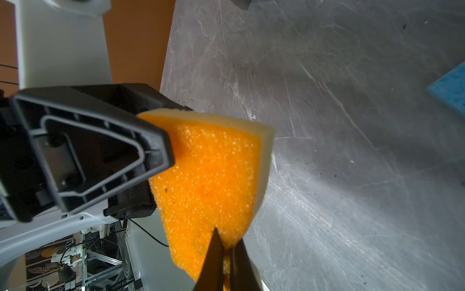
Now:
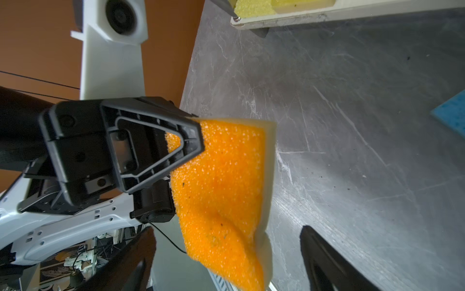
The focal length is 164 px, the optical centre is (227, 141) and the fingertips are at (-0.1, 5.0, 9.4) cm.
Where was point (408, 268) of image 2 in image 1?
[394, 256]
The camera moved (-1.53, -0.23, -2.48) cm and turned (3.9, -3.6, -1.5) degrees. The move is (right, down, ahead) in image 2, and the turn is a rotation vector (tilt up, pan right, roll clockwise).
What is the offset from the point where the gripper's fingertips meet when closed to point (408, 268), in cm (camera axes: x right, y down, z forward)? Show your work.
Match in image 1: (394, 256)
Lens distortion: small
Without the rotation = (394, 256) rotated by (-3.9, 3.6, 1.5) degrees = (423, 288)
Shift in y = 288 - 268 = 20 px
Pixels from centre = 288 - 141 = 147 px
Depth = (focal length * move down - pixels from centre * move ahead) / shift = (164 * (-0.23) - 147 * (-2.48)) / 20 = (-37.72 - (-364.56)) / 20 = 326.84 / 20 = 16.3 cm
Right of the camera ~ 18.1 cm
Down from the camera ~ 11.8 cm
Offset = (right, down, depth) - fingertips = (18.1, 11.8, 16.3) - (-0.1, 5.0, 9.4) = (18.2, 6.8, 6.9) cm
Between the fingers? no
